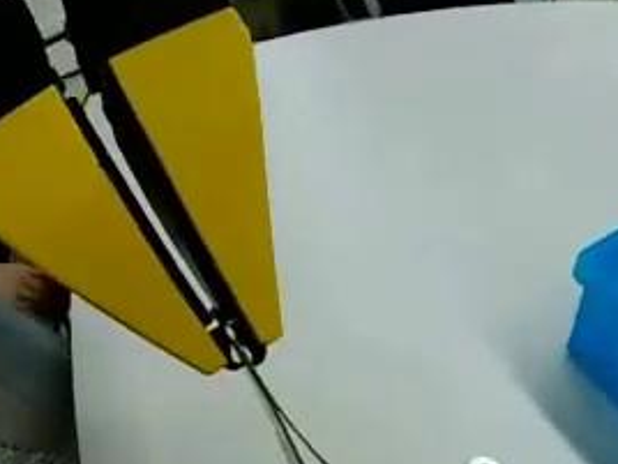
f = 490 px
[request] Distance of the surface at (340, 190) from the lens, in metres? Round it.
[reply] I'd estimate 0.33 m.
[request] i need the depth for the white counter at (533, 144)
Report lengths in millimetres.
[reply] 347 mm from the camera.
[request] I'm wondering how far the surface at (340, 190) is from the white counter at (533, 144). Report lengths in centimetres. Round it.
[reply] The distance is about 16 cm.
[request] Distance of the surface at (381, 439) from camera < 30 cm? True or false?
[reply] True
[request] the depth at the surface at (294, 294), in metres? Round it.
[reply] Depth: 0.25 m.
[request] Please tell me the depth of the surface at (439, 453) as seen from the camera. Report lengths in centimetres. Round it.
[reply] That's 17 cm.
